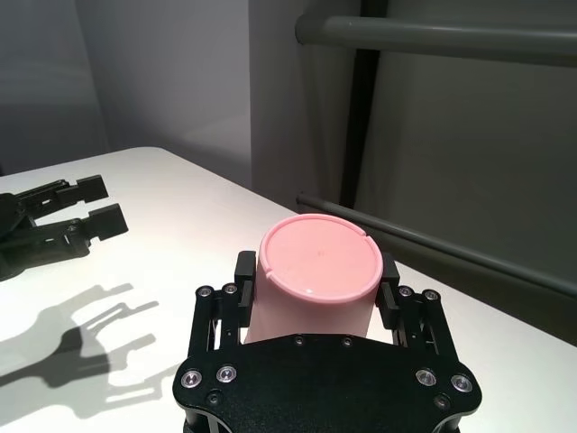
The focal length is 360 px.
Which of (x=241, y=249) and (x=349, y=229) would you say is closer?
(x=349, y=229)

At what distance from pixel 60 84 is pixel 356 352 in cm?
95.0

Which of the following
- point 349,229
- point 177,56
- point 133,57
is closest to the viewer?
point 349,229

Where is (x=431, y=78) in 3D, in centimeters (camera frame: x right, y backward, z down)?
(29.1, -72.8, -29.4)

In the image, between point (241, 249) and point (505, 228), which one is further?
point (505, 228)

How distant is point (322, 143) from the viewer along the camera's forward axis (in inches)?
32.76

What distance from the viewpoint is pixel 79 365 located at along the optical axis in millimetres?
279

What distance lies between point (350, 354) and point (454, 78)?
0.742m

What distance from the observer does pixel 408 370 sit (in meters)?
0.106

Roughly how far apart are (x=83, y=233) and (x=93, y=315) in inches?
6.16

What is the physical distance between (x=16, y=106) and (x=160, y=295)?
691 mm

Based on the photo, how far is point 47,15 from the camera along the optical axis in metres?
0.745

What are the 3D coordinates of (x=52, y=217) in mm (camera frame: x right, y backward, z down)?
(-314, -465, -3)

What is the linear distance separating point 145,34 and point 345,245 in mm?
690

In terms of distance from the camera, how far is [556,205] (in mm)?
684

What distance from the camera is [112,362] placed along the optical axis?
11.15 inches

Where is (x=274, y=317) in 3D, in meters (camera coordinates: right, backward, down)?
(-0.007, -0.151, 0.041)

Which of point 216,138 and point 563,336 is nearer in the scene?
point 216,138

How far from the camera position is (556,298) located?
0.736 m

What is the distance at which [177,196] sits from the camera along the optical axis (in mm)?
539

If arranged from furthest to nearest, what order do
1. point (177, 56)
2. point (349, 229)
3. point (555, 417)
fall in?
point (177, 56)
point (555, 417)
point (349, 229)

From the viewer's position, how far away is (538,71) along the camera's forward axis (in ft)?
2.031

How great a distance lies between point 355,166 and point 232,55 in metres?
0.492
